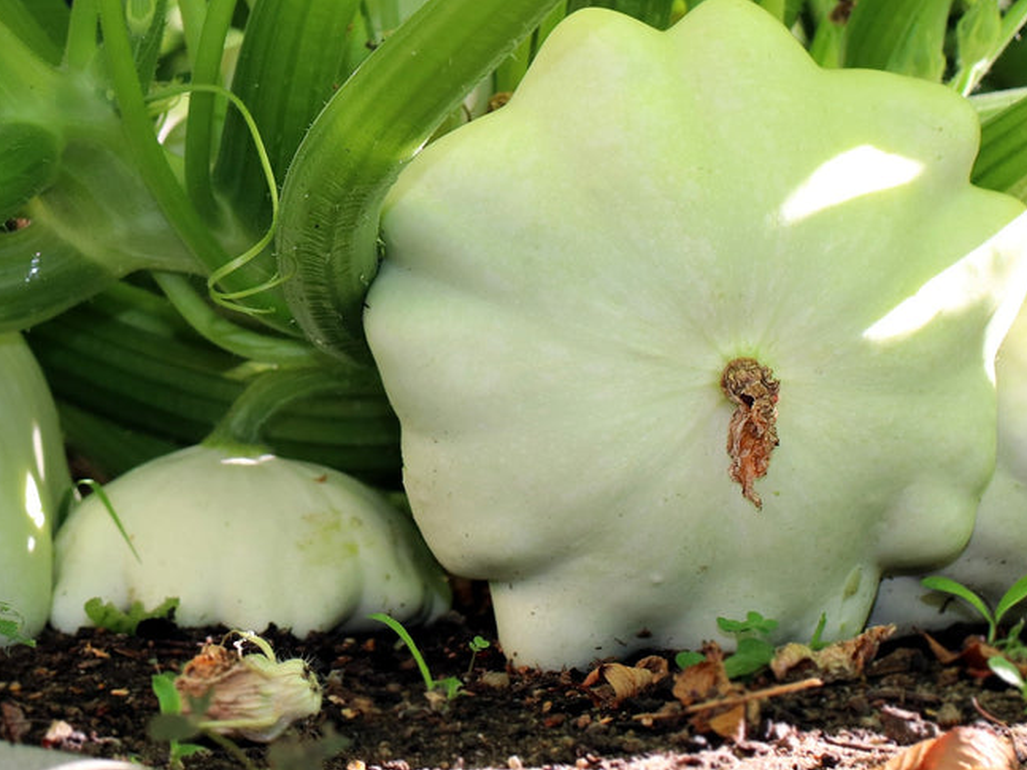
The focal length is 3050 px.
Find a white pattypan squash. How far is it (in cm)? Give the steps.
Position in the image: (692, 337)
Edges: (450, 567), (950, 94)
Size in pixels = sqrt((950 - 450)**2 + (567 - 94)**2) = 688 px
Real size ~ 18.3 cm
Depth = focal length * real size / size in pixels = 3050 * 18.3 / 688 = 81.1 cm
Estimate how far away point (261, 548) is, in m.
0.865
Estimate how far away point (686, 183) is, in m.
0.806
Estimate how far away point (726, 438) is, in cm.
80.3
